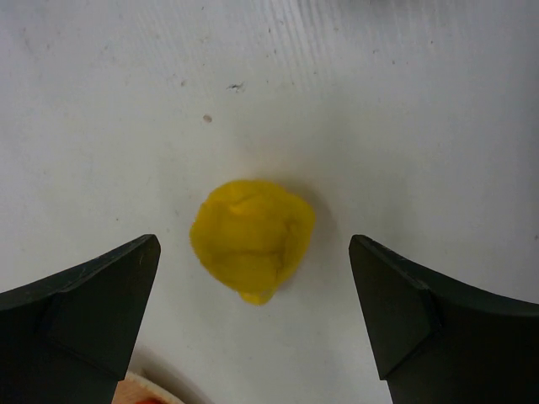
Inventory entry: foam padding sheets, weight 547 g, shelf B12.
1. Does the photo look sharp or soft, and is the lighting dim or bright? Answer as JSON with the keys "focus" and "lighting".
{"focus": "soft", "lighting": "dim"}
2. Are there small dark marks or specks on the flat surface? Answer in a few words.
Yes, there are some.
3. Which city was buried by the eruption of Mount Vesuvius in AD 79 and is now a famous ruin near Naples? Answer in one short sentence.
The city was Pompeii.
4. Does the object near x=253, y=237 fit in 4 cm of space side to side?
nope
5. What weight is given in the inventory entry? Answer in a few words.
547 g
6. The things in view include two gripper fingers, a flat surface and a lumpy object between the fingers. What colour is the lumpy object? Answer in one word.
Yellow
